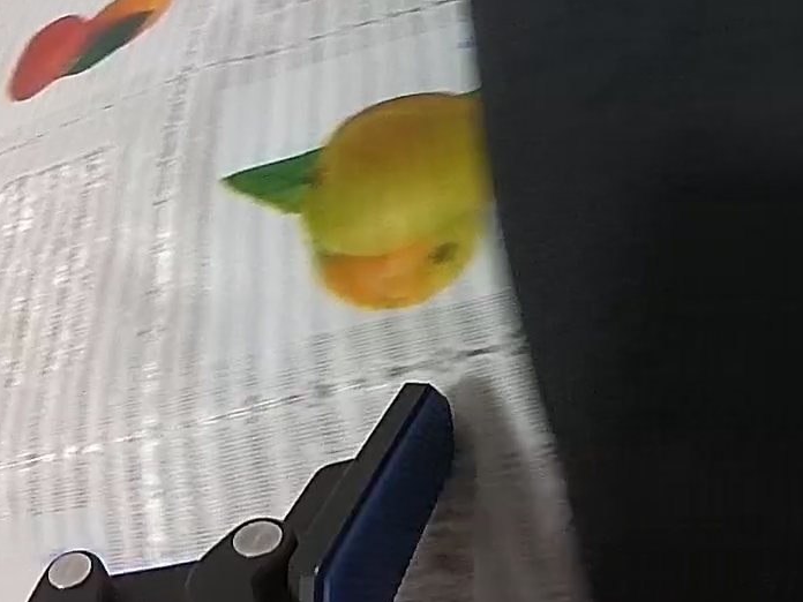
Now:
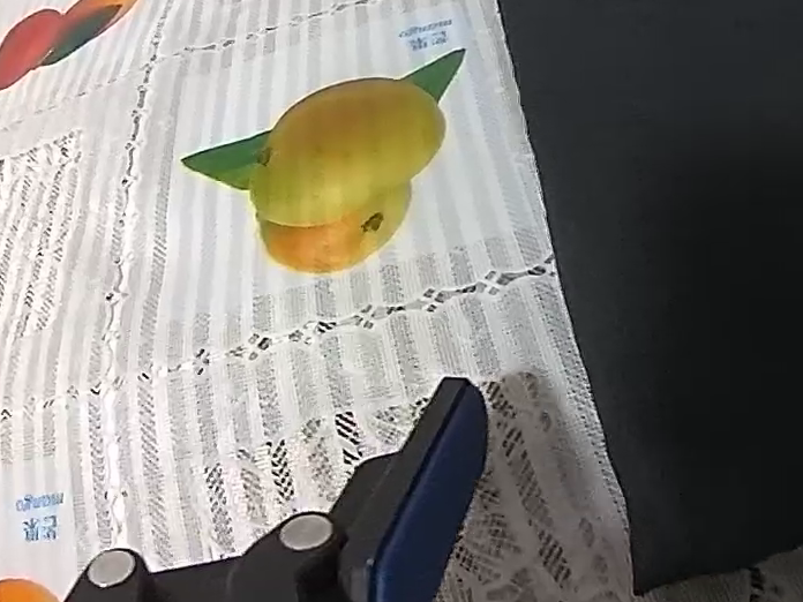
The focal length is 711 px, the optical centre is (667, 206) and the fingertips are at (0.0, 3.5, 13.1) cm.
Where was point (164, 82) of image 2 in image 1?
[201, 94]
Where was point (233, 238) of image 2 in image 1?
[283, 267]
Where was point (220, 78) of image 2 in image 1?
[264, 90]
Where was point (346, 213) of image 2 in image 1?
[411, 242]
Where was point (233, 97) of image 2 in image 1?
[278, 111]
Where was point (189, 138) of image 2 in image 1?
[231, 156]
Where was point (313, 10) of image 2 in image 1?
[363, 18]
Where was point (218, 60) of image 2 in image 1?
[260, 70]
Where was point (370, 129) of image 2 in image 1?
[433, 149]
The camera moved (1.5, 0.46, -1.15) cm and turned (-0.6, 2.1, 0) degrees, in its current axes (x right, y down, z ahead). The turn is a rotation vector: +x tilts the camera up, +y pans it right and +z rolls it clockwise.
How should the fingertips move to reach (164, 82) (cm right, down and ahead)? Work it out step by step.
Match in image 1: (201, 94)
Lens distortion: too large to triangulate
Estimated depth ≈ 17.5 cm
Right of the camera ≈ -15.4 cm
Down from the camera ≈ -3.8 cm
Offset = (right, down, depth) - fingertips = (-15.4, -3.8, 17.5) - (0.0, 3.5, 13.1) = (-15.4, -7.3, 4.4) cm
Between the fingers? no
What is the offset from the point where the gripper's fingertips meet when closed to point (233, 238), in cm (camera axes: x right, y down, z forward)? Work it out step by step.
Match in image 1: (283, 267)
Lens distortion: too large to triangulate
Estimated depth ≈ 14.4 cm
Right of the camera ≈ -10.2 cm
Down from the camera ≈ 0.7 cm
Offset = (right, down, depth) - fingertips = (-10.2, 0.7, 14.4) - (0.0, 3.5, 13.1) = (-10.2, -2.8, 1.3) cm
Between the fingers? no
